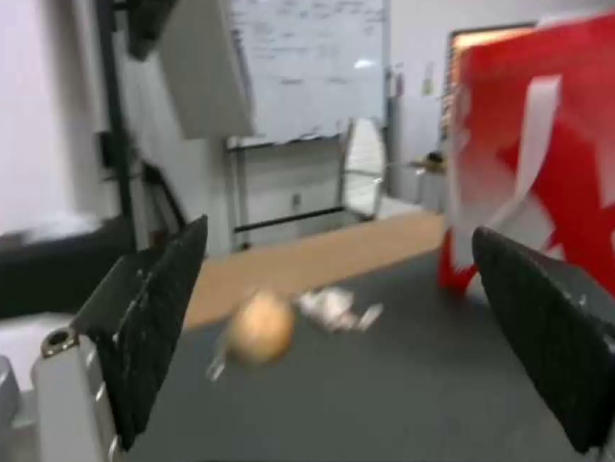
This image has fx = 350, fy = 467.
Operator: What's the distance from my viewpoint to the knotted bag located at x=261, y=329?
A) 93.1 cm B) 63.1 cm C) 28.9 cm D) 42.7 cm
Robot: D) 42.7 cm
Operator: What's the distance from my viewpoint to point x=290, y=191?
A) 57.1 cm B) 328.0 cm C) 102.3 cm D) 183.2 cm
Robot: B) 328.0 cm
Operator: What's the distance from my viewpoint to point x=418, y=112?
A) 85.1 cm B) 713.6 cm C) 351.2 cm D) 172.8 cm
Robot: C) 351.2 cm
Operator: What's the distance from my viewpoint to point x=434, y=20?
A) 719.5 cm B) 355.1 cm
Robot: B) 355.1 cm
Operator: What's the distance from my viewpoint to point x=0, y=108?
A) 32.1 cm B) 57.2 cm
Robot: B) 57.2 cm
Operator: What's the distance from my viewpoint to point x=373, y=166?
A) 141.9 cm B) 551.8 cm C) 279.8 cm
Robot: C) 279.8 cm
